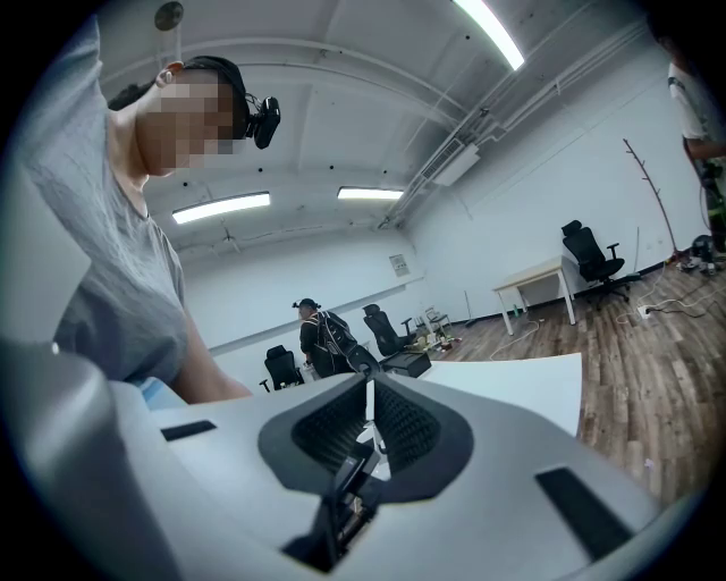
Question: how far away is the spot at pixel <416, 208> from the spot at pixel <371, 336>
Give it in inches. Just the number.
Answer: 130.4

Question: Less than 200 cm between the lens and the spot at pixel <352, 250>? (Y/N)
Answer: N

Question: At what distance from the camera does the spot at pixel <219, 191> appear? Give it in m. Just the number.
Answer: 1.728

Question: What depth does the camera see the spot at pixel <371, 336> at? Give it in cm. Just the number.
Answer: 350.1

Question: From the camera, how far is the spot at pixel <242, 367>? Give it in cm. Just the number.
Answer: 236.8

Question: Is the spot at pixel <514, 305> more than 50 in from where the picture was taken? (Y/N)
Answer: Y

